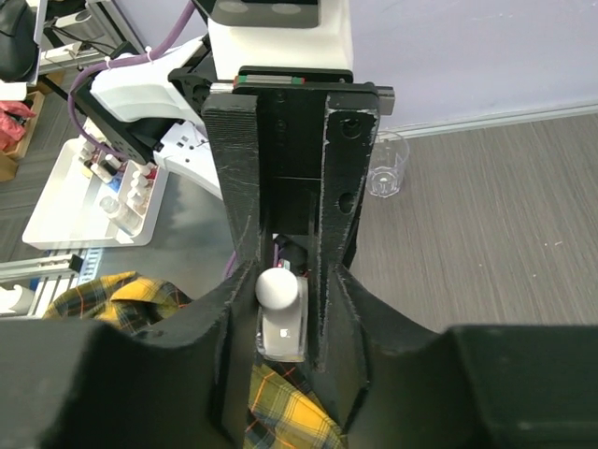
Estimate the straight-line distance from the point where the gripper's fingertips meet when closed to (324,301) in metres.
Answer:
0.03

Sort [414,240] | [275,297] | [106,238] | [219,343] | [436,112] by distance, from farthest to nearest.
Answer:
[436,112] → [106,238] → [414,240] → [275,297] → [219,343]

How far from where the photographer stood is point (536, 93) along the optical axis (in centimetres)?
67.6

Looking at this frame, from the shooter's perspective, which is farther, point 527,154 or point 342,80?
point 527,154

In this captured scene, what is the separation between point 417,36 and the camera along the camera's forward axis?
1.939ft

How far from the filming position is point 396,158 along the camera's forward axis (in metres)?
0.63

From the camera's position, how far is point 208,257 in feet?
2.16

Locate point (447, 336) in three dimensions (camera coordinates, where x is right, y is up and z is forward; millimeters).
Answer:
(15, -11, 37)

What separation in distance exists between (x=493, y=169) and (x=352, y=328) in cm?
64.2

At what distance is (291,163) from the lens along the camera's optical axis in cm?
17.6

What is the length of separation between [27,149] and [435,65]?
8.433ft

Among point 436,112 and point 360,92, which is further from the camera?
point 436,112

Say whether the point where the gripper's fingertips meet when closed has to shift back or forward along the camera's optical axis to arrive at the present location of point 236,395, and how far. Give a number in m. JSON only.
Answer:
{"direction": "back", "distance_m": 0.059}

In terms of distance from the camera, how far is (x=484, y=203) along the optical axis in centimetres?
59.7

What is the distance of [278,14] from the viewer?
0.449 feet

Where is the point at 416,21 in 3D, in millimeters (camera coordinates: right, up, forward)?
(182, 319, 570)

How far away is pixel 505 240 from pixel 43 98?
3019 millimetres

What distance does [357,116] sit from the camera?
0.460 feet

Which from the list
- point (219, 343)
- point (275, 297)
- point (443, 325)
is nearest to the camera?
point (219, 343)

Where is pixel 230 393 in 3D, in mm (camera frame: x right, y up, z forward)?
(-16, -38, 81)

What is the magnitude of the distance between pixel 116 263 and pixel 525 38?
81.7 centimetres

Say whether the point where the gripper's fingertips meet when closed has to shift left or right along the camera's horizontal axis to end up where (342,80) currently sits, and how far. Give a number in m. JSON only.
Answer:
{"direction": "right", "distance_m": 0.021}

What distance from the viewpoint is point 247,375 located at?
0.11 meters

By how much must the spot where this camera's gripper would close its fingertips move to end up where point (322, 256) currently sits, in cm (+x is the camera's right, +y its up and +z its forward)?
(1.3, 0.3, 1.4)

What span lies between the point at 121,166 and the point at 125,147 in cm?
32.8

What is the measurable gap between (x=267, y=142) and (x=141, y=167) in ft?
2.03
